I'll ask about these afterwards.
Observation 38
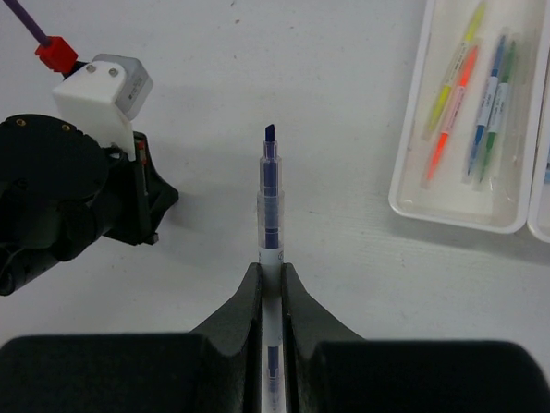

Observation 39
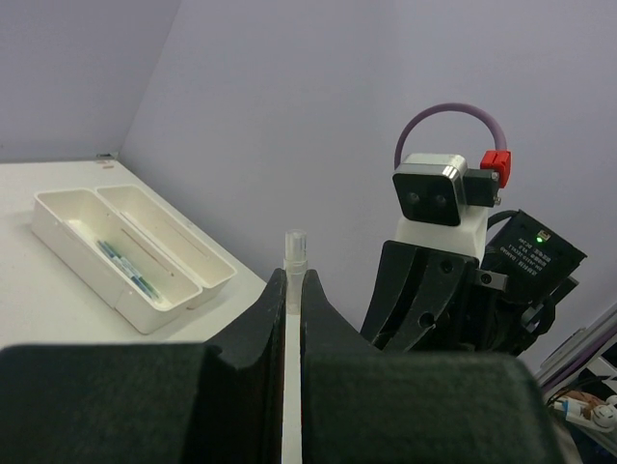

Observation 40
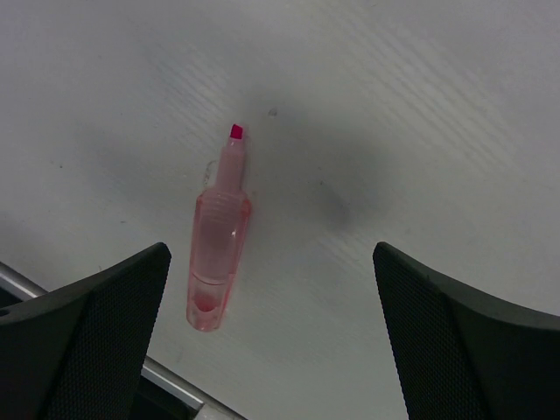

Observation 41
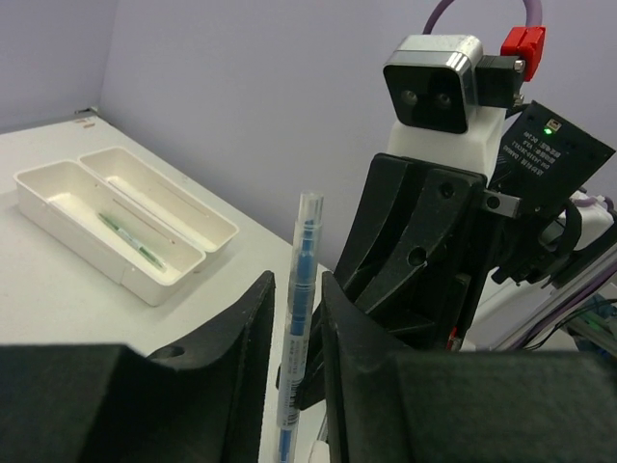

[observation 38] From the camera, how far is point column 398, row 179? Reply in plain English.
The depth is 29.2 centimeters.
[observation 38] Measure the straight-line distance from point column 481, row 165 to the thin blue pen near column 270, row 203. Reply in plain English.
27.4 centimeters or so.
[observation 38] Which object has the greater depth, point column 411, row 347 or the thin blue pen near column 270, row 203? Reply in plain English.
The thin blue pen near column 270, row 203 lies farther out.
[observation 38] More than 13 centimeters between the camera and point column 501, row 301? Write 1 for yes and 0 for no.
1
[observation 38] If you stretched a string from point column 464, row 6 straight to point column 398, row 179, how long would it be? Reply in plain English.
That's roughly 21.0 centimeters.
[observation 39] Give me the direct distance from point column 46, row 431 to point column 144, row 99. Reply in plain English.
Roughly 98.3 centimeters.
